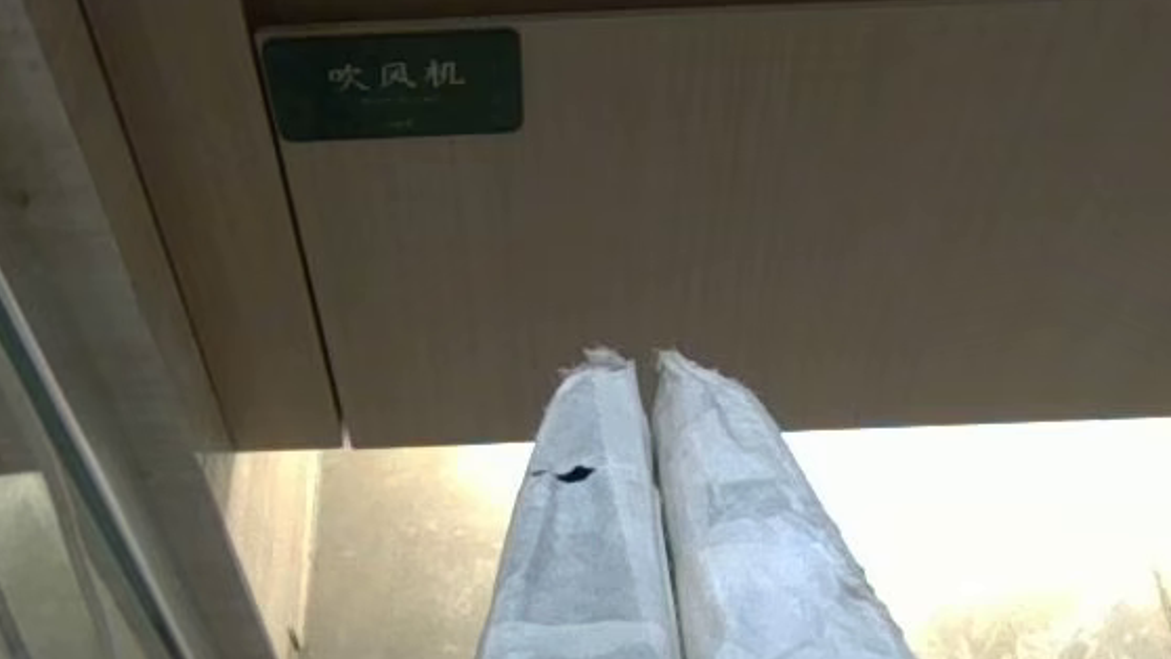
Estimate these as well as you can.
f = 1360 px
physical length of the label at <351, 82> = 10.3cm
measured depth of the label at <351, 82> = 55.0cm
